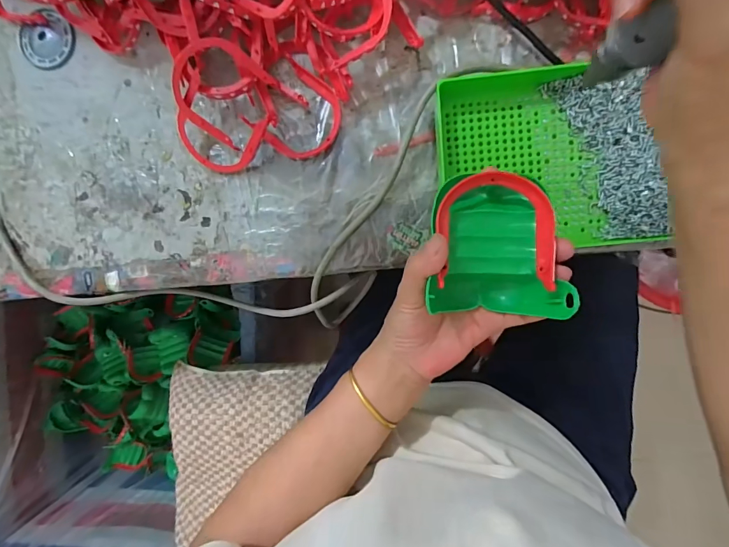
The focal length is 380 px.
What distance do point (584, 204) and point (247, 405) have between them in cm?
48.3

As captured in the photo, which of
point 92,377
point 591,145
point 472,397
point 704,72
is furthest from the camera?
point 92,377

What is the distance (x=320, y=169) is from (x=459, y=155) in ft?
0.42

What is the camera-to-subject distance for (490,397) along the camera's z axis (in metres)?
0.42

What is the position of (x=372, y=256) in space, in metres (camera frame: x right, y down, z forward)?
(0.008, -0.016, 0.374)

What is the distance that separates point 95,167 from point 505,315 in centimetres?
40.4

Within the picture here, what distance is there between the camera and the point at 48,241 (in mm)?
379

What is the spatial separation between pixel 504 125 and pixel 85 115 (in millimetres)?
401

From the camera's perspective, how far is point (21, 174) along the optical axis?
370 mm

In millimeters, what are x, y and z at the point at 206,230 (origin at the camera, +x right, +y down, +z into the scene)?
(-156, -43, 376)

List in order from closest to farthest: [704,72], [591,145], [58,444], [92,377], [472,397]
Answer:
[704,72] < [591,145] < [472,397] < [92,377] < [58,444]

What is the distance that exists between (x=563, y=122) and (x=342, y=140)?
0.644 feet

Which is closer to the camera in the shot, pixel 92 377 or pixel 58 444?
pixel 92 377

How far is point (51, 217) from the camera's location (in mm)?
376

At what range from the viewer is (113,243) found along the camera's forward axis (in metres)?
0.38

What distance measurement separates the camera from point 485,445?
329mm

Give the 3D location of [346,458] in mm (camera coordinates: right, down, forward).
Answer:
(-15, 152, 314)

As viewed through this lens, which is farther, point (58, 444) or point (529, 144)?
point (58, 444)

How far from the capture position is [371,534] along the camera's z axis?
222 millimetres

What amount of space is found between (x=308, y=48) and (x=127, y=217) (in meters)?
0.24

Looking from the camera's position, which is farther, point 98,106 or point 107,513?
point 107,513

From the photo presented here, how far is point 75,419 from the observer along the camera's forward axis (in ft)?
2.90

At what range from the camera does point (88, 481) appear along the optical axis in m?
0.96
